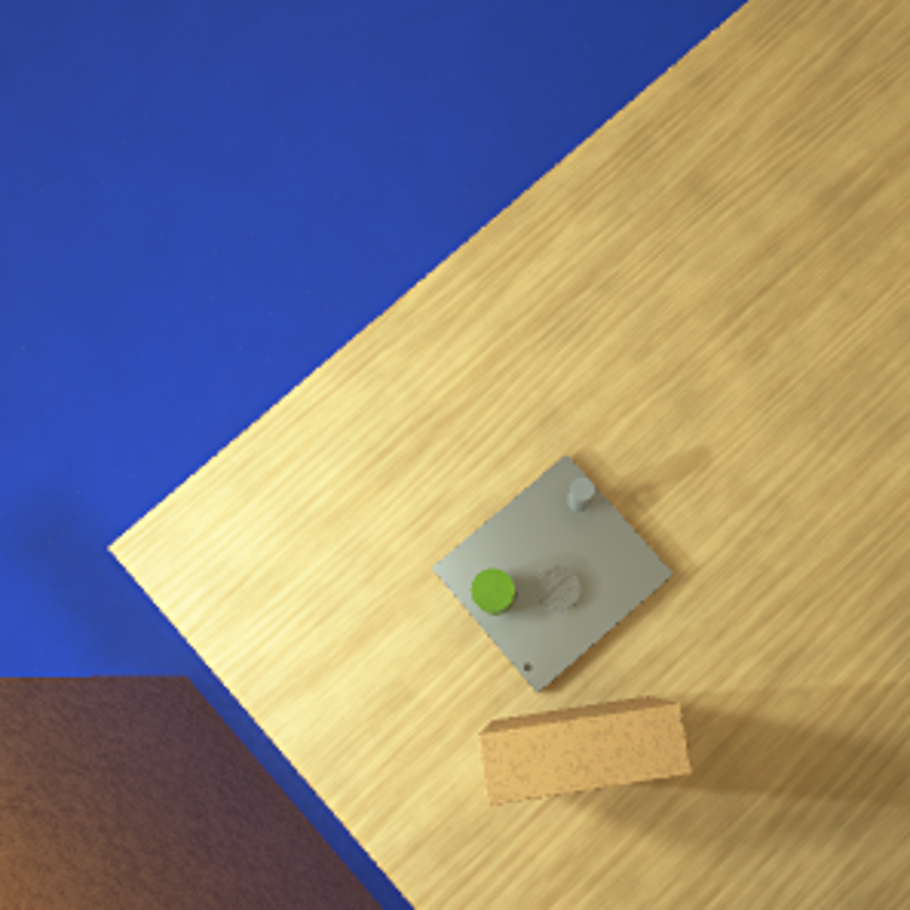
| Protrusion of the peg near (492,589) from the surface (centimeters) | 5.6 centimeters |
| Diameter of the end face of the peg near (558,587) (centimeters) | 4.3 centimeters |
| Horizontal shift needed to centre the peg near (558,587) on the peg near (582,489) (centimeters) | 8.9 centimeters |
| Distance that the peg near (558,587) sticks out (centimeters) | 1.5 centimeters |
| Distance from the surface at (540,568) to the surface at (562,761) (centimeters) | 25.0 centimeters |
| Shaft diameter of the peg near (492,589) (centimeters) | 3.9 centimeters |
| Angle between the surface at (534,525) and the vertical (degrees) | 90° |
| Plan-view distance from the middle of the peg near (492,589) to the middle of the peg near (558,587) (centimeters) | 6.1 centimeters |
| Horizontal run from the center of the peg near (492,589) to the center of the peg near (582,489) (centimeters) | 12.3 centimeters |
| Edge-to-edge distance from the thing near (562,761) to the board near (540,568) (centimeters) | 1.8 centimeters |
